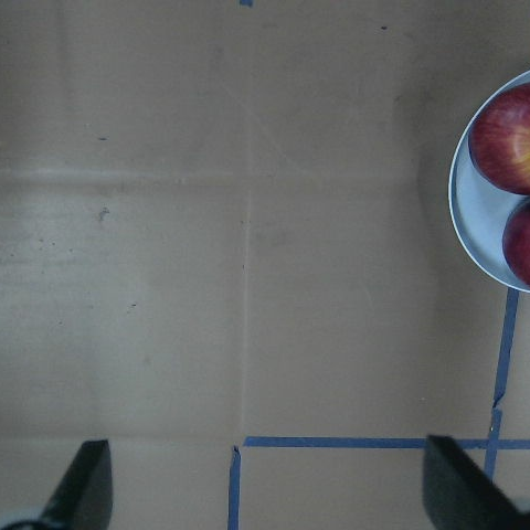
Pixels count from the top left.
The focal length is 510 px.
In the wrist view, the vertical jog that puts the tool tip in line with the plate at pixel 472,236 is six centimetres up.
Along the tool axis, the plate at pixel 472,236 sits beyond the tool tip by twenty-seven centimetres.
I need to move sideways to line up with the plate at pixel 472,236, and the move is nineteen centimetres to the right.
